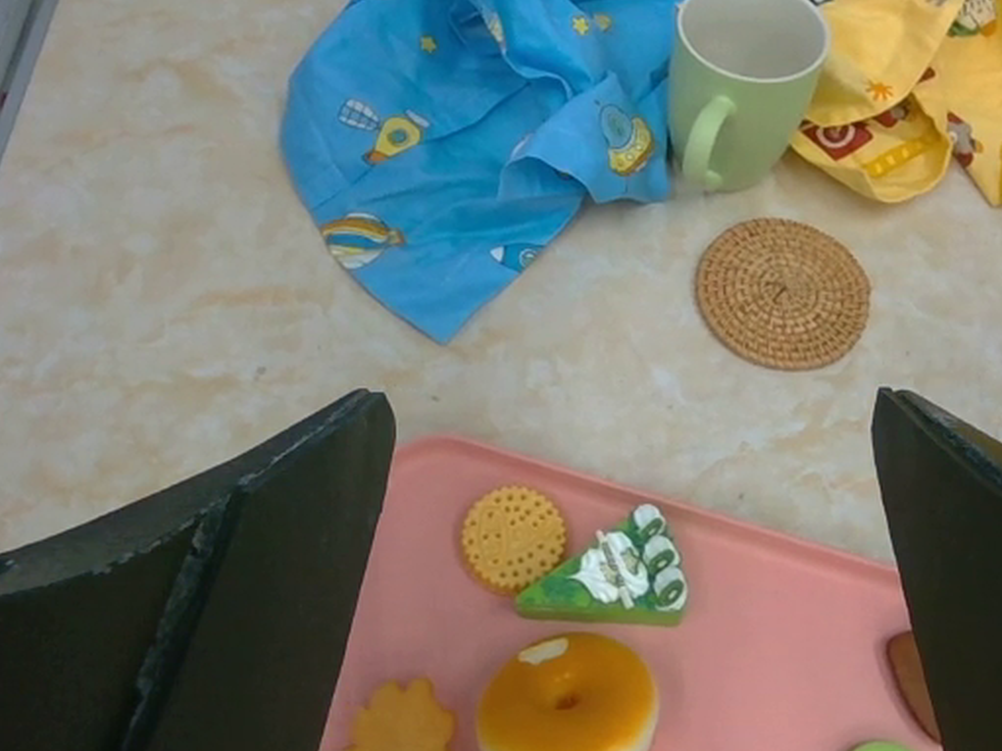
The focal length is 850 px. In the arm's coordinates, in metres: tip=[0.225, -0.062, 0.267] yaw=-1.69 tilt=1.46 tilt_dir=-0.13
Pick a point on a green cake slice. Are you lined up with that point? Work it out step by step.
Green cake slice: at (618, 585)
Where the gripper would land if lowered vertically: (588, 663)
Error right in the image: about 0.011 m
Error up in the image: about 0.031 m
Image right, in the arm's axes = (cos(yaw), sin(yaw)) = (cos(-1.69), sin(-1.69)) = (-0.119, -0.993)
Image up, in the arm's axes = (-sin(yaw), cos(yaw)) = (0.993, -0.119)
Move = error right * image right + error up * image up = 0.011 * (-0.119, -0.993) + 0.031 * (0.993, -0.119) = (0.029, -0.015) m
Goal = tip + move = (0.225, -0.062) + (0.029, -0.015) = (0.254, -0.077) m
Length of the move = sqrt(0.029^2 + (-0.015)^2) = 0.033 m
Lined up (within 0.02 m)? 0.033 >= 0.02, so no
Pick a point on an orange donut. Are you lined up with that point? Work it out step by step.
Orange donut: at (571, 704)
Where the gripper would land if lowered vertically: (588, 663)
Error right in the image: about -0.006 m
Error up in the image: about -0.015 m
Image right, in the arm's axes = (cos(yaw), sin(yaw)) = (cos(-1.69), sin(-1.69)) = (-0.119, -0.993)
Image up, in the arm's axes = (-sin(yaw), cos(yaw)) = (0.993, -0.119)
Move = error right * image right + error up * image up = -0.006 * (-0.119, -0.993) + (-0.015) * (0.993, -0.119) = (-0.014, 0.008) m
Goal = tip + move = (0.225, -0.062) + (-0.014, 0.008) = (0.211, -0.054) m
Length of the move = sqrt((-0.014)^2 + 0.008^2) = 0.016 m
Lined up (within 0.02 m)? 0.016 < 0.02, so yes
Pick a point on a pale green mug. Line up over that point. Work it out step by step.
Pale green mug: at (751, 32)
Where the gripper would land if lowered vertically: (588, 663)
Error right in the image: about 0.081 m
Error up in the image: about 0.326 m
Image right, in the arm's axes = (cos(yaw), sin(yaw)) = (cos(-1.69), sin(-1.69)) = (-0.119, -0.993)
Image up, in the arm's axes = (-sin(yaw), cos(yaw)) = (0.993, -0.119)
Move = error right * image right + error up * image up = 0.081 * (-0.119, -0.993) + 0.326 * (0.993, -0.119) = (0.314, -0.119) m
Goal = tip + move = (0.225, -0.062) + (0.314, -0.119) = (0.539, -0.181) m
Length of the move = sqrt(0.314^2 + (-0.119)^2) = 0.336 m
Lined up before moving (within 0.02 m)? 0.336 >= 0.02, so no
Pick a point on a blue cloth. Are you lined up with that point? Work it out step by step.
Blue cloth: at (473, 116)
Where the gripper would land if lowered vertically: (588, 663)
Error right in the image: about -0.078 m
Error up in the image: about 0.309 m
Image right, in the arm's axes = (cos(yaw), sin(yaw)) = (cos(-1.69), sin(-1.69)) = (-0.119, -0.993)
Image up, in the arm's axes = (-sin(yaw), cos(yaw)) = (0.993, -0.119)
Move = error right * image right + error up * image up = -0.078 * (-0.119, -0.993) + 0.309 * (0.993, -0.119) = (0.316, 0.041) m
Goal = tip + move = (0.225, -0.062) + (0.316, 0.041) = (0.541, -0.021) m
Length of the move = sqrt(0.316^2 + 0.041^2) = 0.319 m
Lined up (within 0.02 m)? 0.319 >= 0.02, so no
